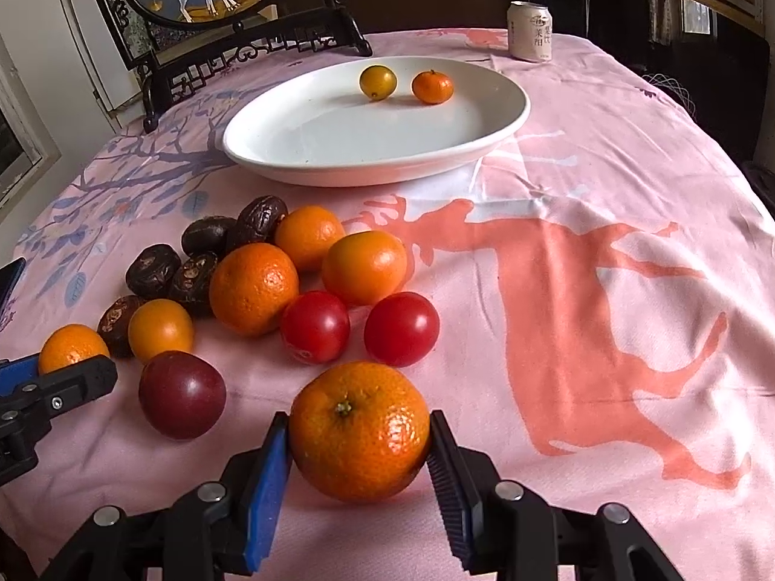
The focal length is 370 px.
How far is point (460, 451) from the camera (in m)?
0.091
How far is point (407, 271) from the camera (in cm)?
19.0
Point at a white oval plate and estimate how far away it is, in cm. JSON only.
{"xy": [311, 130], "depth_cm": 29.9}
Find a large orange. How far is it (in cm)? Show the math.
Position in the image: (358, 422)
Edge pixels: (289, 432), (428, 432)
Size in the image = 428 - 289 = 139 px
Physical size ≈ 4.1 cm
Depth = focal length · physical size / size in the image = 370 · 4.1 / 139 = 10.9 cm
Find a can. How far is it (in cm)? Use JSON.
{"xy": [536, 46], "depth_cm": 36.0}
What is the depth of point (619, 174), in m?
0.207
